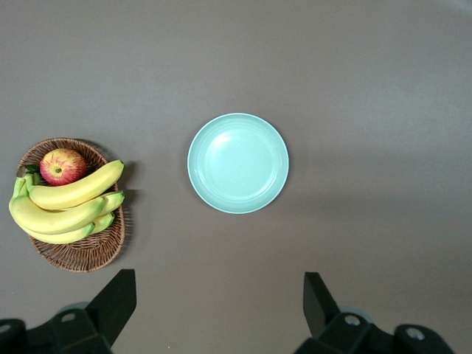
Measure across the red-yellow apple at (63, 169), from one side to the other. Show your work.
True span ~ 6.7 cm
Edge pixels: (63, 148), (63, 184)
Span in pixels = 184 - 148 = 36 px
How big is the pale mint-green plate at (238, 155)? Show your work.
True span ~ 19.9 cm
Edge pixels: (187, 163), (288, 163)
Span in pixels = 288 - 187 = 101 px
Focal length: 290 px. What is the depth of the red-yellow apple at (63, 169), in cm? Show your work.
Depth = focal length * true span / span in pixels = 290 * 6.7 / 36 = 54.0 cm
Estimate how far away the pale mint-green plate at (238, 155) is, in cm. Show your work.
Depth = focal length * true span / span in pixels = 290 * 19.9 / 101 = 57.1 cm
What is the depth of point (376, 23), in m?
0.537
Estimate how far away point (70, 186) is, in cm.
51.7
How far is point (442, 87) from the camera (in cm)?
55.4
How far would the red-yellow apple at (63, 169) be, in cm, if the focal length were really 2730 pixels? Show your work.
Depth = focal length * true span / span in pixels = 2730 * 6.7 / 36 = 508.1 cm
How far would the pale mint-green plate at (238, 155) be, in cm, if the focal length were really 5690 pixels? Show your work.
Depth = focal length * true span / span in pixels = 5690 * 19.9 / 101 = 1121.1 cm
